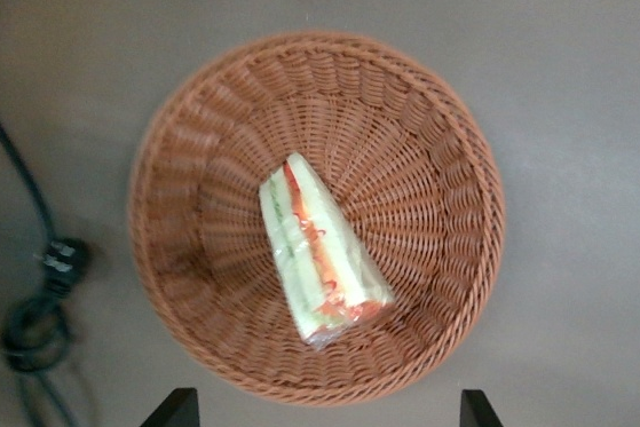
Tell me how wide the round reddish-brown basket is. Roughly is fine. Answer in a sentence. The round reddish-brown basket has a width of 29 cm.
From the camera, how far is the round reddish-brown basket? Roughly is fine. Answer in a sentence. The range from the camera to the round reddish-brown basket is 33 cm.
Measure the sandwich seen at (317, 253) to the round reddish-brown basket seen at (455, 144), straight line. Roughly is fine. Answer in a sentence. In the real scene, the sandwich and the round reddish-brown basket are separated by 13 cm, point to point.
